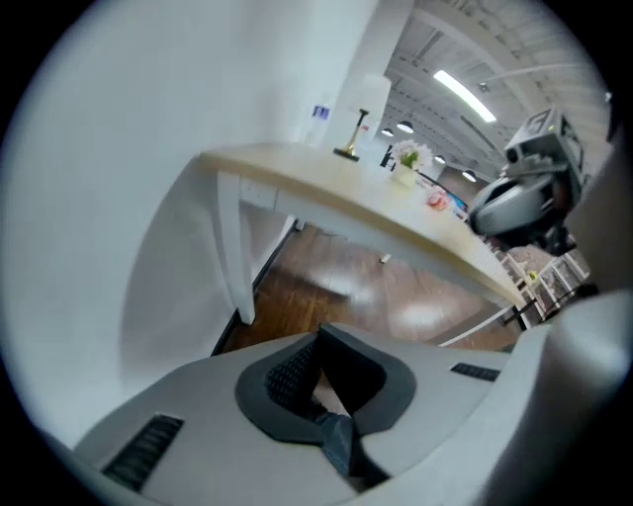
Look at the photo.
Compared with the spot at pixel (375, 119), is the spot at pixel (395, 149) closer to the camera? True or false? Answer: true
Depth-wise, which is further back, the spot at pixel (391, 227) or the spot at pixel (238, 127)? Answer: spot at pixel (238, 127)
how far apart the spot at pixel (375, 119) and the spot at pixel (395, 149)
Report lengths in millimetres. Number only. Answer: 1541
